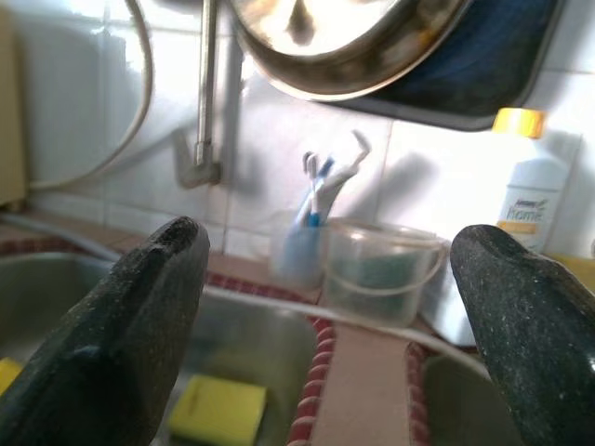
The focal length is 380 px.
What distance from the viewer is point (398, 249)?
0.343m

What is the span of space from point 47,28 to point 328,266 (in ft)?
1.599

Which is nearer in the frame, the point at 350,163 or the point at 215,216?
the point at 350,163

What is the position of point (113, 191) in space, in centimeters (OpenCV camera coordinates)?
(-26.0, -3.6, 52.9)

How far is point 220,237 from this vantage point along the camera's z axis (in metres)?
0.507

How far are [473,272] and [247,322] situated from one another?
35.7 cm

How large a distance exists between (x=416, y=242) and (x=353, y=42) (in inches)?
7.51

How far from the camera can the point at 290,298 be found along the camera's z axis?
0.412 meters

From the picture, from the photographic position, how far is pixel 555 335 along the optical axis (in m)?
0.063

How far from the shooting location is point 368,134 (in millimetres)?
432

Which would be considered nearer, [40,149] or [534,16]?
[534,16]

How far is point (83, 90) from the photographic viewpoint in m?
0.505

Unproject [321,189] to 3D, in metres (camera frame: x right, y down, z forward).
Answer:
(0.024, -0.028, 0.379)

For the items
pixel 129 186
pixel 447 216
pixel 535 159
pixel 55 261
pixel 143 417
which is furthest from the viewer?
pixel 129 186

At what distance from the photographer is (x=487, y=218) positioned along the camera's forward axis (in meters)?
0.330

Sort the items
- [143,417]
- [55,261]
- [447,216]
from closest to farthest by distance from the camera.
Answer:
[143,417], [447,216], [55,261]

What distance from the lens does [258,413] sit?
41.0cm

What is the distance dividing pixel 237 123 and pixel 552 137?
1.151 ft

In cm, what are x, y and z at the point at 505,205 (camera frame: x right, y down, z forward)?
(17.9, -1.0, 32.1)

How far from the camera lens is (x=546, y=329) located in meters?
0.065

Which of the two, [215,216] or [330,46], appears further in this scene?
[215,216]

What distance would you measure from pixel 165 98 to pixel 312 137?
198mm

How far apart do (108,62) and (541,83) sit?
0.512 m
